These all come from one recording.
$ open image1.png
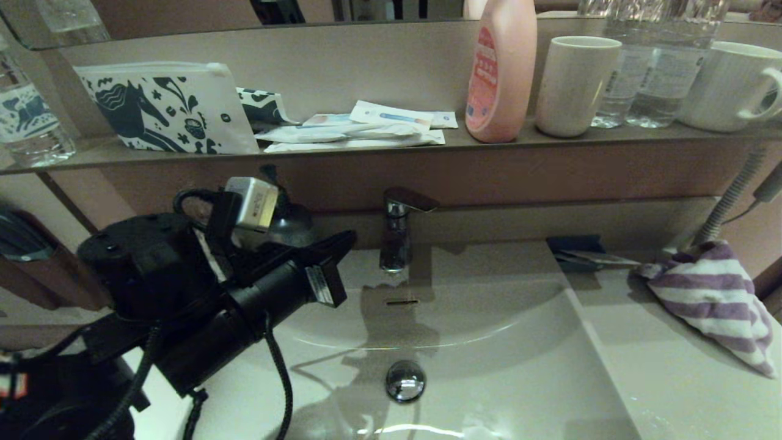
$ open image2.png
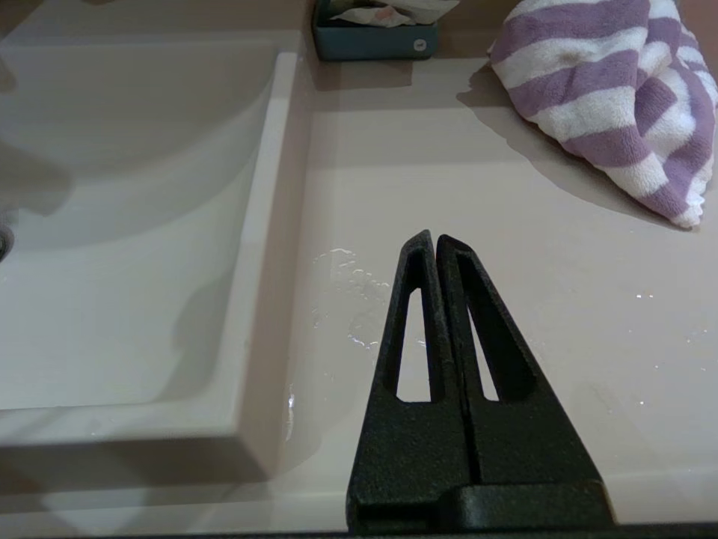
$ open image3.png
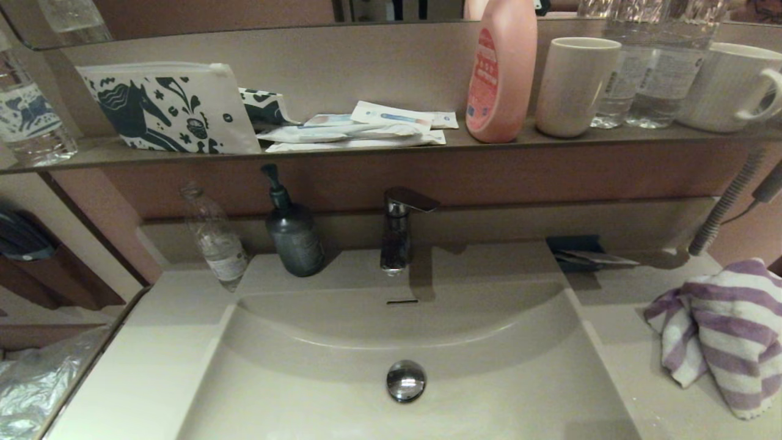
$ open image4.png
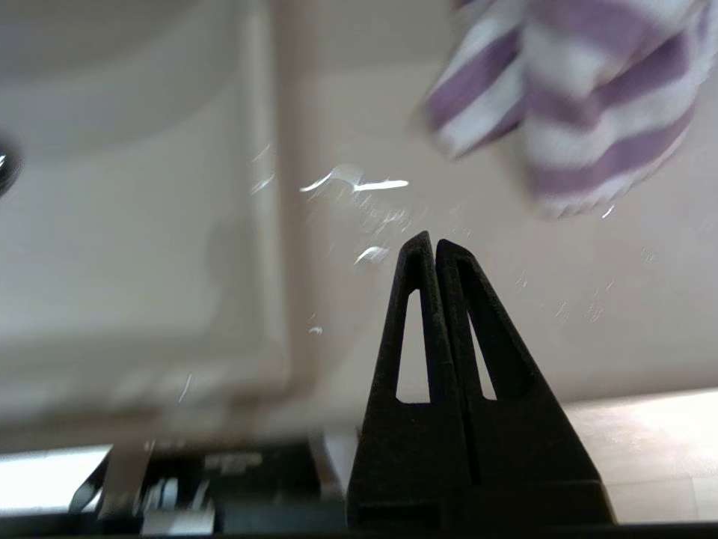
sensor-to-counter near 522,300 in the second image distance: 287 mm
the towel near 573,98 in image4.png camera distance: 298 mm
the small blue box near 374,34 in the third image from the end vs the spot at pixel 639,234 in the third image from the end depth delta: 116 mm
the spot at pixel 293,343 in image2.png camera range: 289 mm
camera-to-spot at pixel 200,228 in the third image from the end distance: 370 mm
